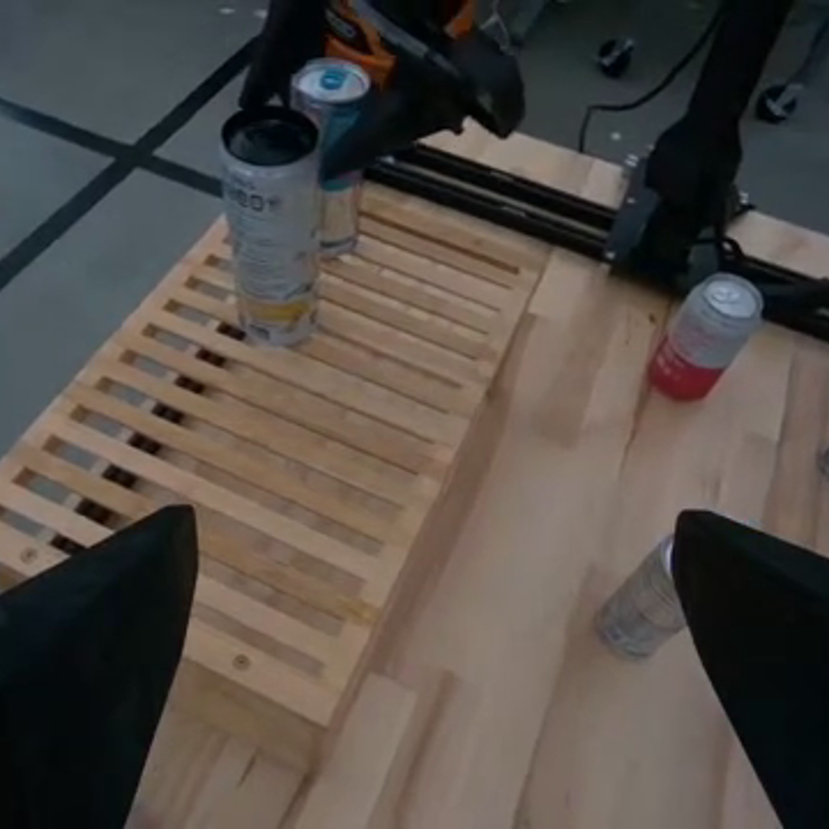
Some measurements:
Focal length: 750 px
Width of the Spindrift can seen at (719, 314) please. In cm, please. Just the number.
6.2
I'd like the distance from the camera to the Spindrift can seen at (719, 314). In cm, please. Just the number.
65.8
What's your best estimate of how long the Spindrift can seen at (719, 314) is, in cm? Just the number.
12.7
